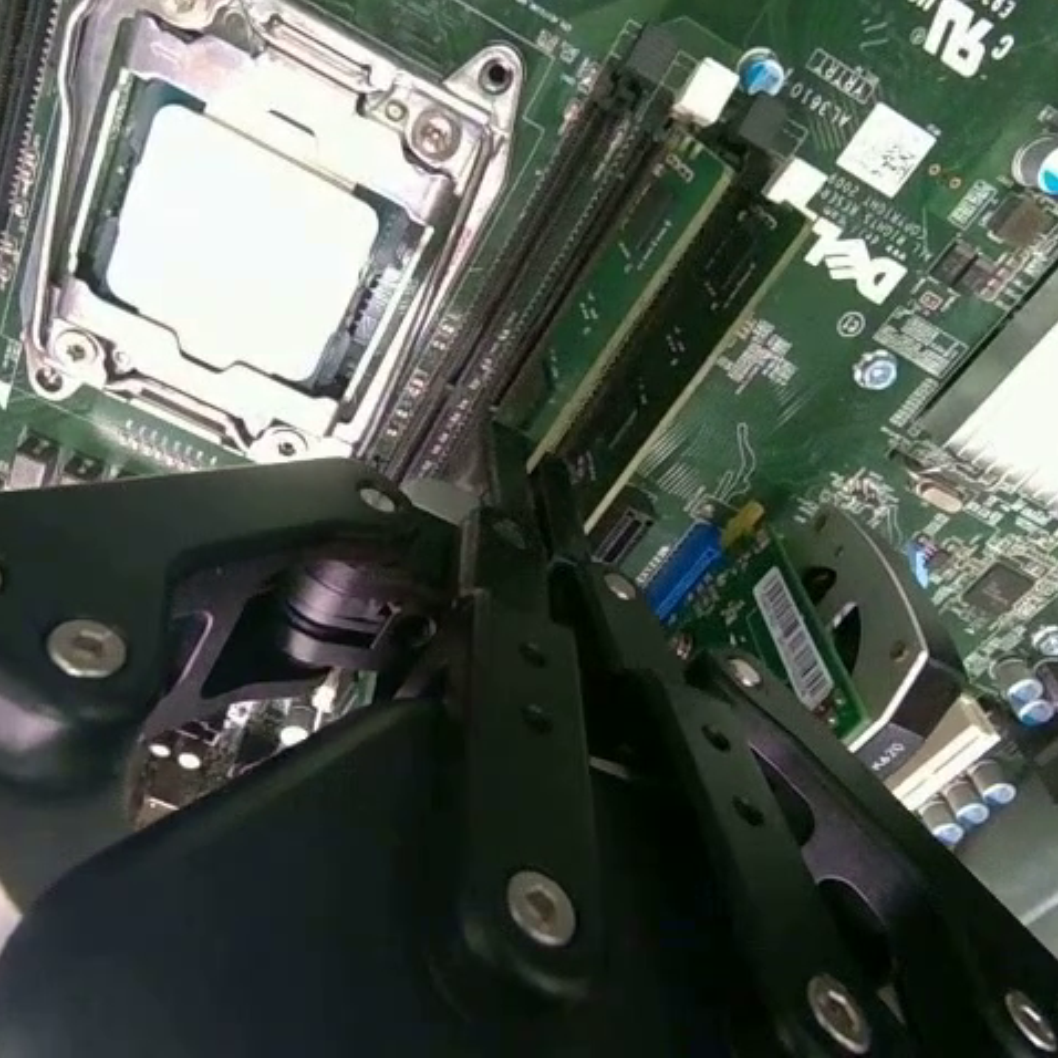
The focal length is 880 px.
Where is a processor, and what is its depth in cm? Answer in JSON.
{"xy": [237, 229], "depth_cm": 15.9}
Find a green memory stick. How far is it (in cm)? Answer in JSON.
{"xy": [629, 275], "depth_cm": 15.3}
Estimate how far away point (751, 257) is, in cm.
14.2
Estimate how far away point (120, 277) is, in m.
0.166
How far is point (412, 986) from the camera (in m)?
0.062
